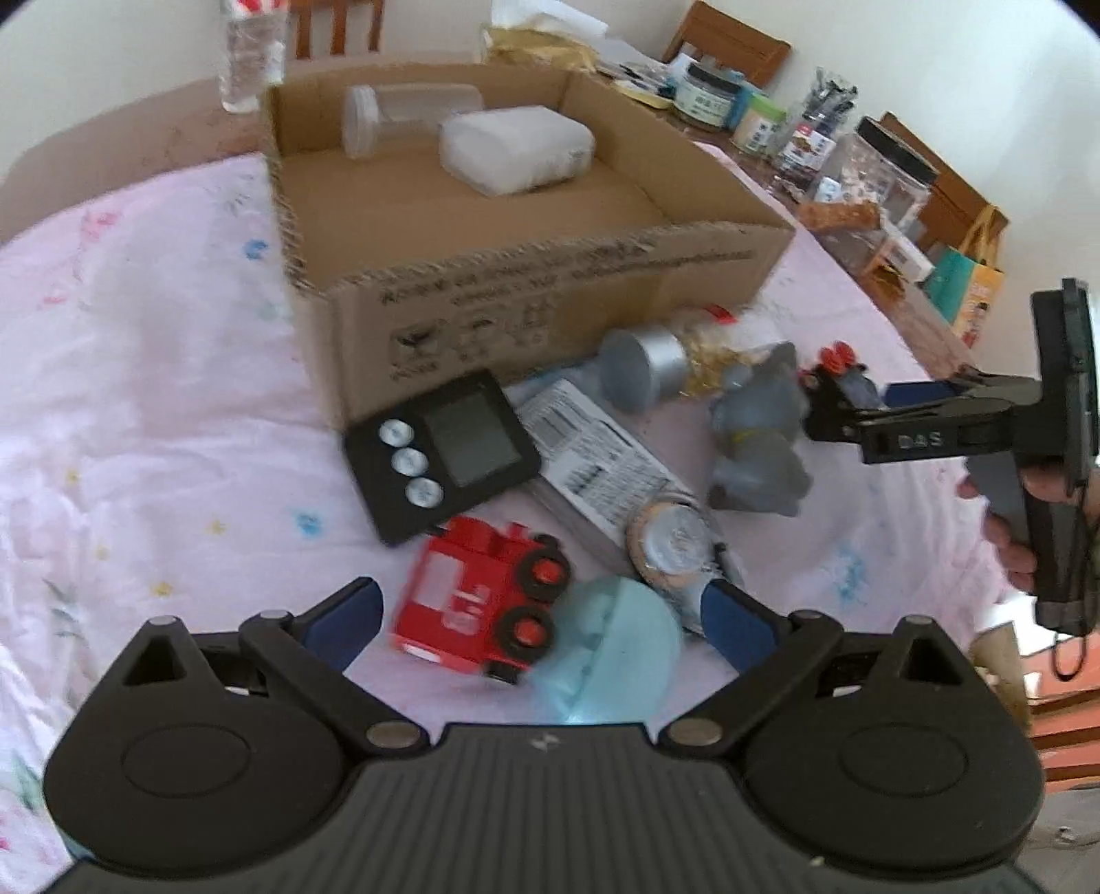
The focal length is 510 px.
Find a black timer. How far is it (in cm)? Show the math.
Location: (440, 453)
Opposite edges: (358, 492), (518, 418)
Apparent size = √((518 − 358)² + (492 − 418)²) = 176 px
True size ≈ 6.7 cm
Distance = focal length × true size / apparent size = 510 × 6.7 / 176 = 19.4 cm
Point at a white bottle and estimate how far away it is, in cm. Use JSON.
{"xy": [516, 148], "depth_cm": 26.1}
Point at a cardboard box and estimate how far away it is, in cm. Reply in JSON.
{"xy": [550, 289], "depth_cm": 18.7}
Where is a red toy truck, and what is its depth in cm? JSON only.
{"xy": [480, 608], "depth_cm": 14.3}
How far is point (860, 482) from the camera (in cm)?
25.9
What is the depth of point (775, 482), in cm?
19.3
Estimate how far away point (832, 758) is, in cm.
4.9
